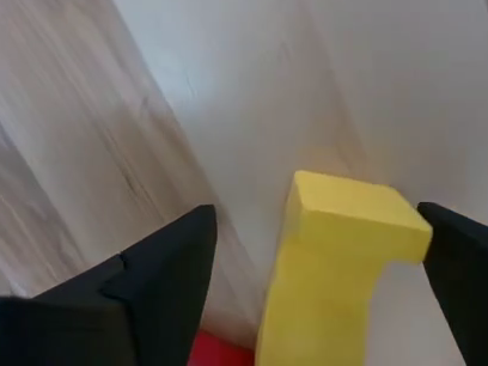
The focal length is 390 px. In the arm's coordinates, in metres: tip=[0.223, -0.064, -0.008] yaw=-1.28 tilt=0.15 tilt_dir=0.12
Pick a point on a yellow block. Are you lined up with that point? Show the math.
Yellow block: pixel (336, 258)
Going straight down, the gripper lands at: (315, 222)
Gap right in the image ≈ 0.002 m
Gap up in the image ≈ 0.002 m
Image right, in the arm's axes = (cos(yaw), sin(yaw)) = (cos(-1.28), sin(-1.28)) = (0.287, -0.958)
Image up, in the arm's axes = (-sin(yaw), cos(yaw)) = (0.958, 0.287)
Move = gap right × image right + gap up × image up = 0.002 × (0.287, -0.958) + 0.002 × (0.958, 0.287) = (0.002, -0.001) m
Target = tip + move = (0.223, -0.064) + (0.002, -0.001) = (0.225, -0.065) m
Length of the move = √(0.002² + (-0.001)²) = 0.002 m
Lined up (within 0.02 m)? 0.002 < 0.02, so yes
